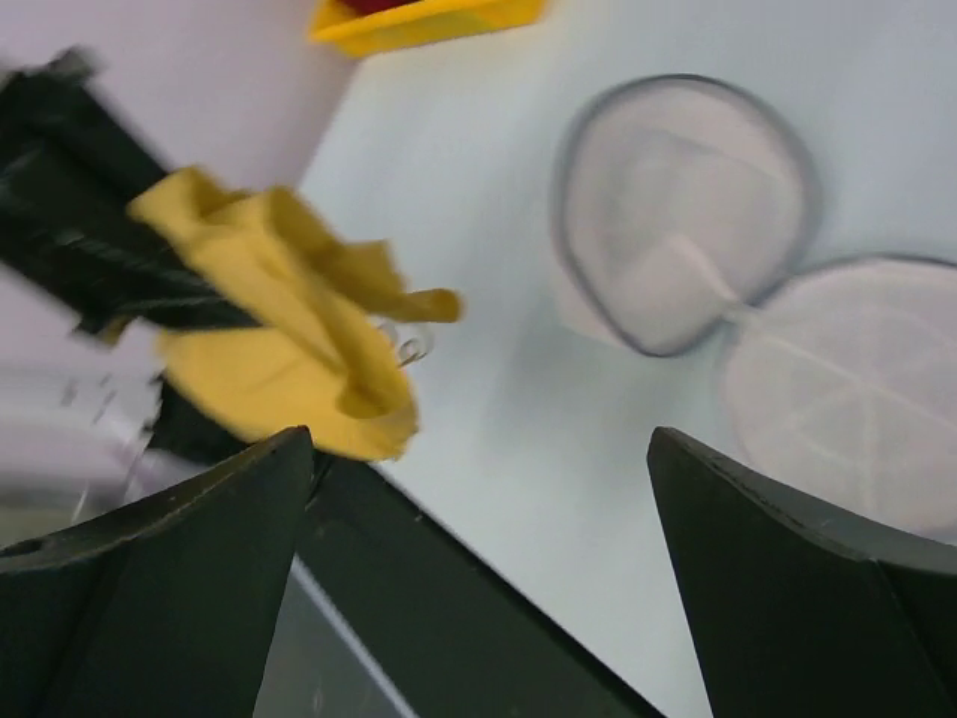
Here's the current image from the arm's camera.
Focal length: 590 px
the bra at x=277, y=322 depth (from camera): 8 inches
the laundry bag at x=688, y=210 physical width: 6 inches
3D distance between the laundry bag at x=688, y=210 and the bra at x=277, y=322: 11 inches
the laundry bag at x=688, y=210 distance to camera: 15 inches
